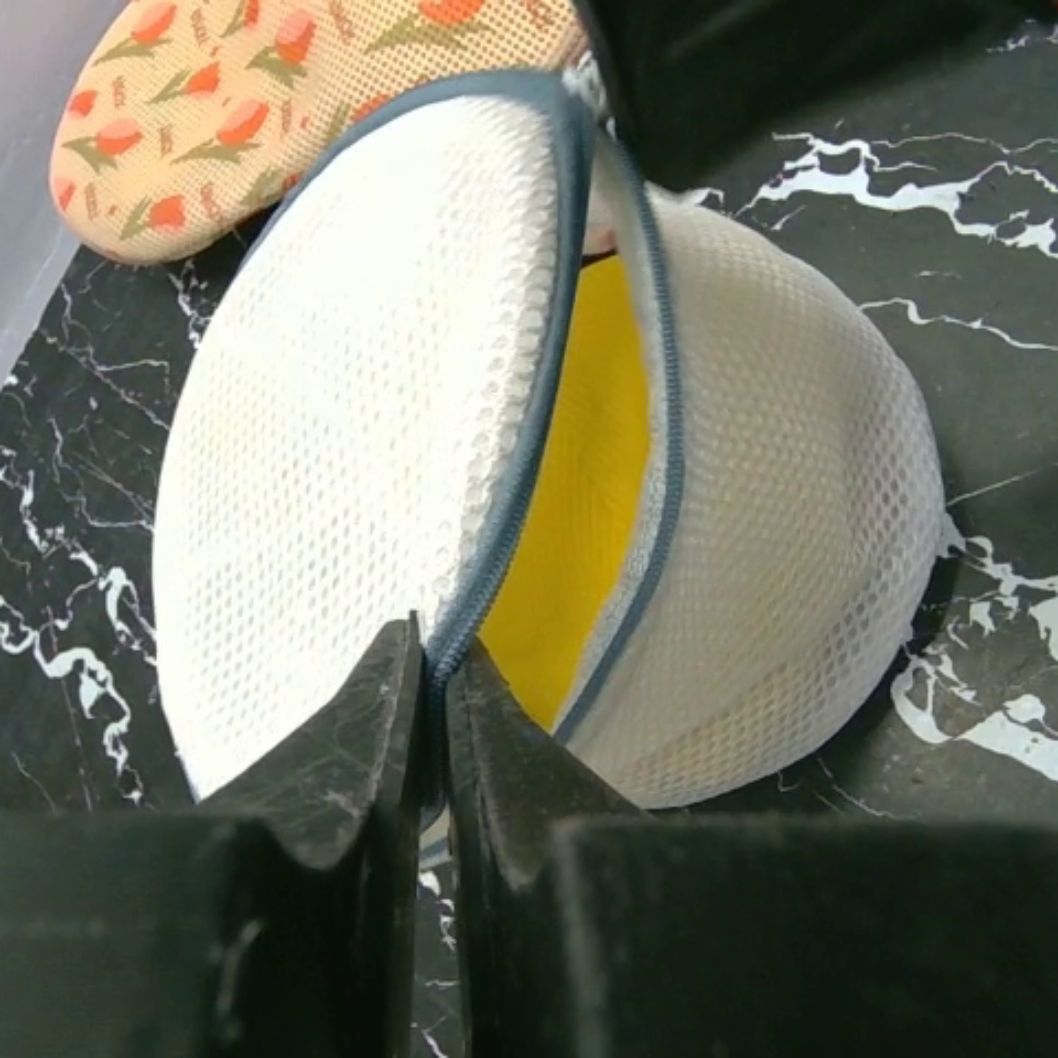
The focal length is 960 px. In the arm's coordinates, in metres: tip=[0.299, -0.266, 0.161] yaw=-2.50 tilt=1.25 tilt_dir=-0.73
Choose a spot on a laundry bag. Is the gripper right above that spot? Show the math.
Laundry bag: at (591, 461)
Going straight down, the gripper lands at: (720, 749)
Error right in the picture ≈ 0.014 m, after correcting for the viewing angle (in raw pixels, the point is left of the landing spot)
Error up in the picture ≈ 0.042 m
Picture right, in the arm's axes = (cos(yaw), sin(yaw)) = (cos(-2.50), sin(-2.50)) = (-0.801, -0.598)
Picture up, in the arm's axes = (-sin(yaw), cos(yaw)) = (0.598, -0.801)
Move = error right · picture right + error up · picture up = 0.014 · (-0.801, -0.598) + 0.042 · (0.598, -0.801) = (0.014, -0.042) m
Target = tip + move = (0.299, -0.266) + (0.014, -0.042) = (0.313, -0.308) m
Distance to move = √(0.014² + (-0.042)²) = 0.044 m
Lined up (within 0.02 m)? 0.044 ≥ 0.02, so no
